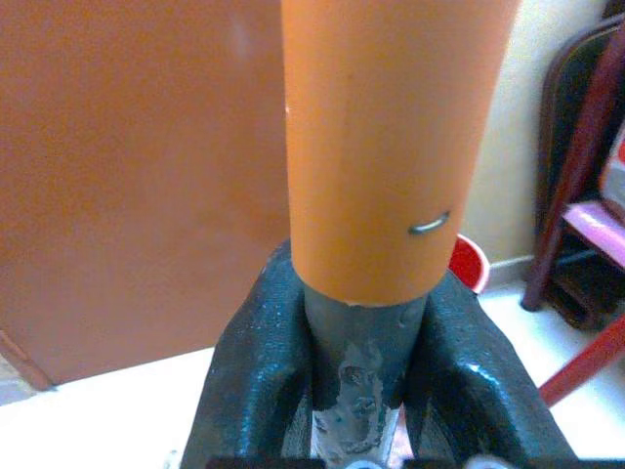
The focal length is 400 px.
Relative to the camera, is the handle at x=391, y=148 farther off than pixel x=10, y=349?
Nope

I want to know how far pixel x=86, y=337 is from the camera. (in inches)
Approx. 34.9 inches

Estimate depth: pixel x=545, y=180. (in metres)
Approx. 0.863 metres

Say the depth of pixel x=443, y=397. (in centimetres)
Approx. 6.3 centimetres

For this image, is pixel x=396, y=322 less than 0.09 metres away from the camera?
Yep

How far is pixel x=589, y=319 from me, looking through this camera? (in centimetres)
Approx. 90.0 centimetres

